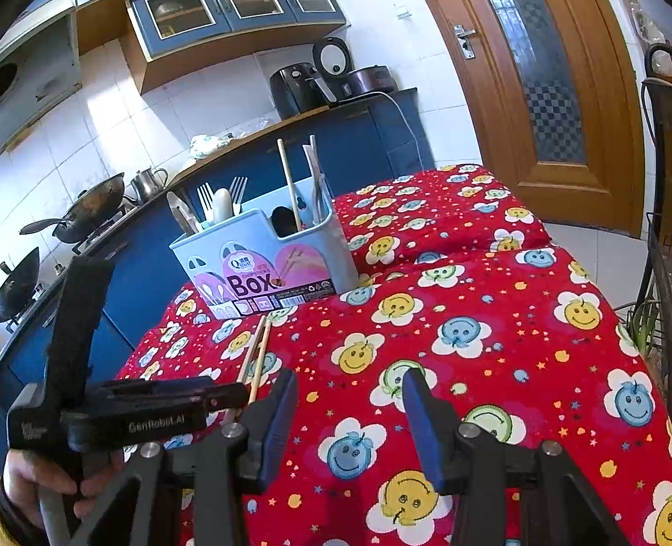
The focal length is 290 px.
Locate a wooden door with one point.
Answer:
(552, 78)

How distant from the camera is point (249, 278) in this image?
0.291m

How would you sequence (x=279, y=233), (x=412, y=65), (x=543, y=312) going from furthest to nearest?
(x=412, y=65)
(x=279, y=233)
(x=543, y=312)

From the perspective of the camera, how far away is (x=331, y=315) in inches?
9.95

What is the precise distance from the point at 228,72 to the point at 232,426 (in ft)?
5.316

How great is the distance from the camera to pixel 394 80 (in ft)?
4.334

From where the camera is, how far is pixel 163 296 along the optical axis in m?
0.716

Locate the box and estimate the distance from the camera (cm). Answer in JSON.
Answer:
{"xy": [258, 253], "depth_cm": 27.4}

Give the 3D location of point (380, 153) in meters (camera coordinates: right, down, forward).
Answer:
(0.191, -0.539, 1.209)

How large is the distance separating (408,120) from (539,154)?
66.7 cm

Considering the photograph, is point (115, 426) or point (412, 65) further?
point (412, 65)

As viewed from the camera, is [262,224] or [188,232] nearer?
[262,224]

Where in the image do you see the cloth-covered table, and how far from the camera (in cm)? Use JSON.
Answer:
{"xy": [490, 305], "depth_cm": 18.5}

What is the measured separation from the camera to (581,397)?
0.325 ft

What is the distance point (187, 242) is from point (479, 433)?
0.311 m

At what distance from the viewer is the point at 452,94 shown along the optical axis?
1172 millimetres

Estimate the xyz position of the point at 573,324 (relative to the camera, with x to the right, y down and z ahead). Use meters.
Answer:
(0.151, 0.028, 0.137)

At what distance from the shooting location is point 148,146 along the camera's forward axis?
3.288 ft

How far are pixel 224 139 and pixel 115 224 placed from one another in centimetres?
42.6

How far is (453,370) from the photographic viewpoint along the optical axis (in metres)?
0.154
